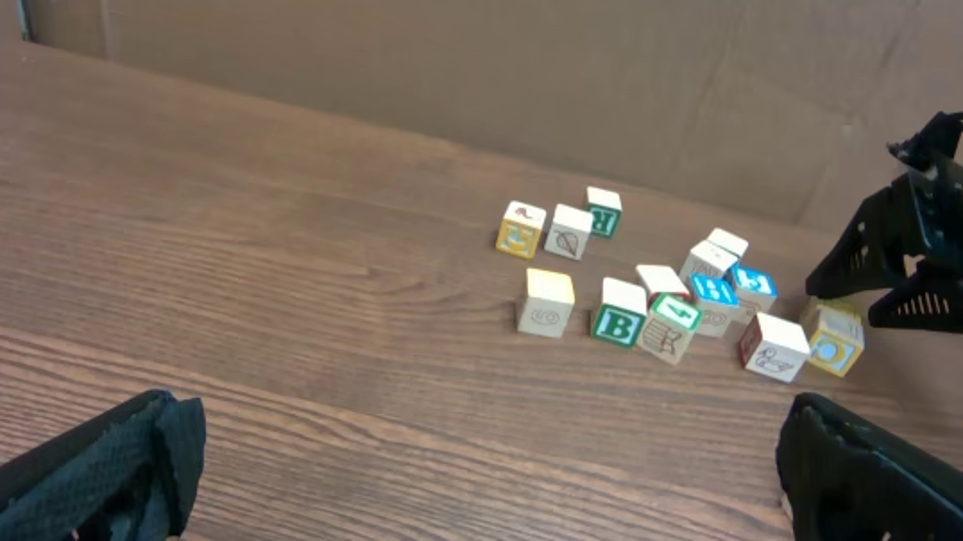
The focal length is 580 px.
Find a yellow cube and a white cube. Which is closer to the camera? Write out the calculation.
Yellow cube: pixel (525, 217), depth: about 45.3 cm
White cube: pixel (772, 344), depth: about 38.0 cm
Comparison: 38.0 < 45.3
Closer to the camera: white cube
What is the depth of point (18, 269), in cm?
33.6
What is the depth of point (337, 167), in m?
0.524
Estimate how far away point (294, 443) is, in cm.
27.7
